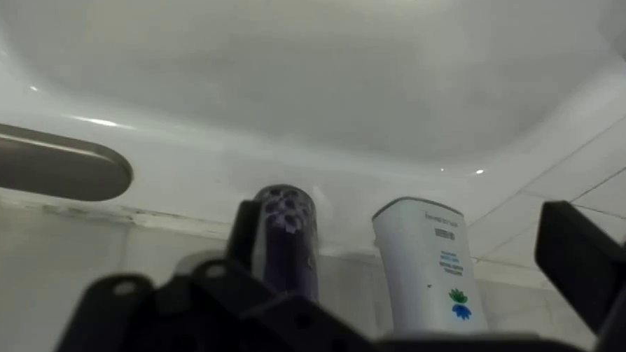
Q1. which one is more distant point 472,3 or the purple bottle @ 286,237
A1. The purple bottle @ 286,237

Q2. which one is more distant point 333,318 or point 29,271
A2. Point 29,271

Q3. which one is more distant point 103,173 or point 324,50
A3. Point 103,173

